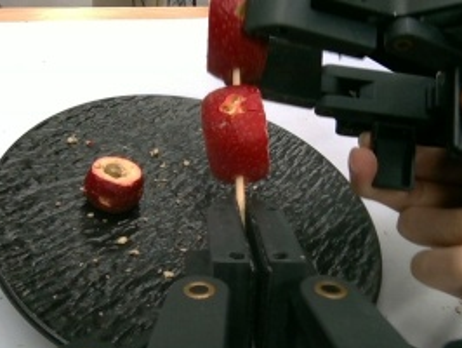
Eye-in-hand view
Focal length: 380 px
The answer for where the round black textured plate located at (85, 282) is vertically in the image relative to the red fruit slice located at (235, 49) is down.
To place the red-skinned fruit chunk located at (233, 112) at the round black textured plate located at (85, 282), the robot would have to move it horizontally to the left in the image.
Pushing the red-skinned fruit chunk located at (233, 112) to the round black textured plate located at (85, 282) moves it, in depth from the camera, farther
